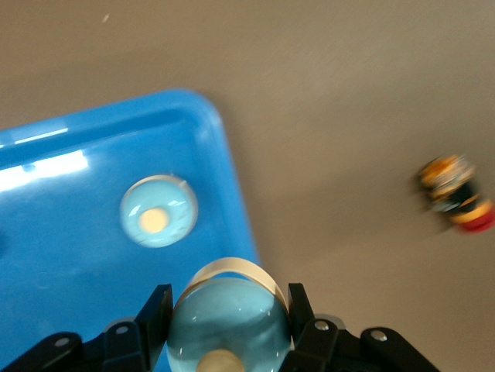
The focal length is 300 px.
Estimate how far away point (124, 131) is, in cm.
26.0
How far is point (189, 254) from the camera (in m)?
0.289
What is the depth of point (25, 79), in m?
0.249
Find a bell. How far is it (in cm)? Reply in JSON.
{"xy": [229, 325], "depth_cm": 12.4}
